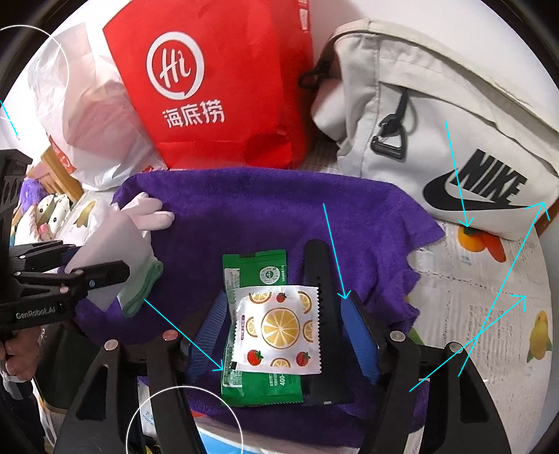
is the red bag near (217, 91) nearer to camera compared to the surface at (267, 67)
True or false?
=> False
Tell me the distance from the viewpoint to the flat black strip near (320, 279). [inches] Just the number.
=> 6.5
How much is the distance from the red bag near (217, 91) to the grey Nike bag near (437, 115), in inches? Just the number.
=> 7.8
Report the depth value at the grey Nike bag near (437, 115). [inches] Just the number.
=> 4.7
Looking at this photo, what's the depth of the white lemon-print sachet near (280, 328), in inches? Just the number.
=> 5.4
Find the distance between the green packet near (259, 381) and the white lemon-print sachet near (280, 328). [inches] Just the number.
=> 1.6
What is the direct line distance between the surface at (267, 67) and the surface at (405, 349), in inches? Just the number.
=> 8.3
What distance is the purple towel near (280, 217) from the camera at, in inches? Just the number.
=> 8.2
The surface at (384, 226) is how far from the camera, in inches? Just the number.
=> 6.4
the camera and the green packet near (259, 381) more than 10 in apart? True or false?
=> False
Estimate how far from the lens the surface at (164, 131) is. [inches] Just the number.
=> 9.1
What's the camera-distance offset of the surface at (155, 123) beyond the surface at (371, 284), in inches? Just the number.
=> 2.9
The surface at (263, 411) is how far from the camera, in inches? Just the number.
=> 4.1
